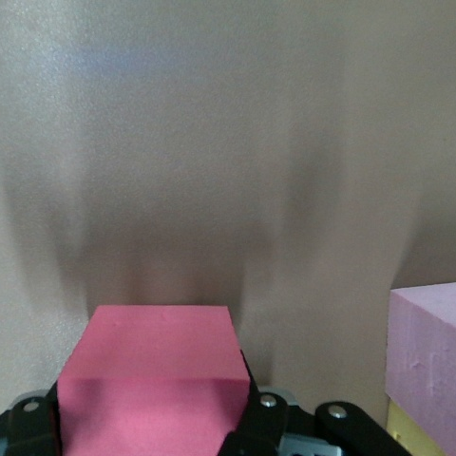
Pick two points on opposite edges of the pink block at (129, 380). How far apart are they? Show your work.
Actual span: about 5.7 cm
Edge pixels: (58, 380), (248, 380)
Span in pixels = 248 - 58 = 190 px
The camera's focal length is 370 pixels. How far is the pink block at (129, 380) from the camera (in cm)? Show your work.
Depth = focal length * actual span / span in pixels = 370 * 5.7 / 190 = 11.1 cm
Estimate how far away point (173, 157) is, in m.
0.158
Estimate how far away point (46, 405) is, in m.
0.112
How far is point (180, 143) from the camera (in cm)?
15.7
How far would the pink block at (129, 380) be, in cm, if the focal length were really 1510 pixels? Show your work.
Depth = focal length * actual span / span in pixels = 1510 * 5.7 / 190 = 45.3 cm
